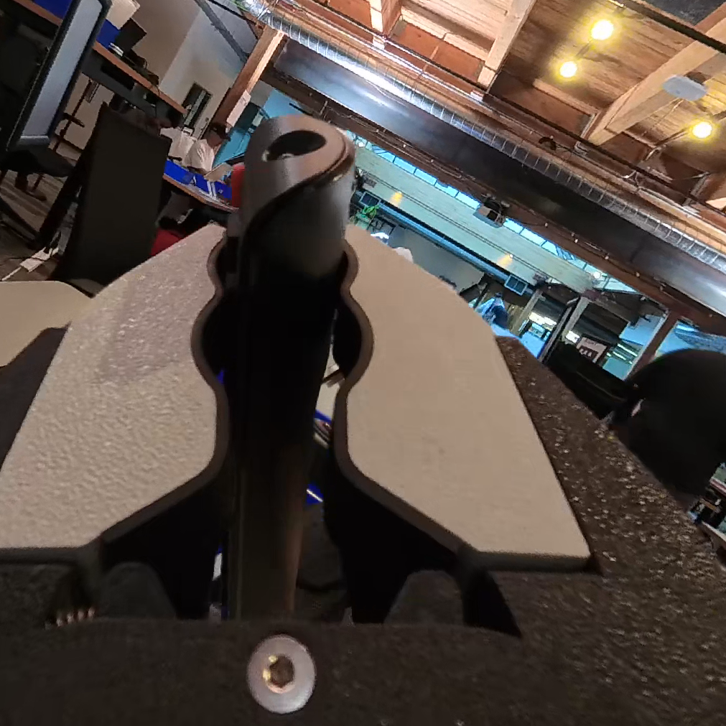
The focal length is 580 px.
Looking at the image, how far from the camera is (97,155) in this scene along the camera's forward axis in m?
1.25

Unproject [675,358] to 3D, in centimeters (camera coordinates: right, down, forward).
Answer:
(99.3, -5.9, 209.1)

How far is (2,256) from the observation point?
2.73m

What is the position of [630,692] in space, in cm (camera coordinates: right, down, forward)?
(2.3, 2.8, 6.2)

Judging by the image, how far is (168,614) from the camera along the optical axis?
6.0 cm

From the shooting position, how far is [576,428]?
86mm

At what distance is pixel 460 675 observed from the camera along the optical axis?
56 mm

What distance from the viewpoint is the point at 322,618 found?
366mm

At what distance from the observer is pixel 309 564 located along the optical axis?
0.39 m

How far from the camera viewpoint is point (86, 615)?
6.7 cm

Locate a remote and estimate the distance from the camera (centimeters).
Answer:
[295, 169], 9.6 centimeters
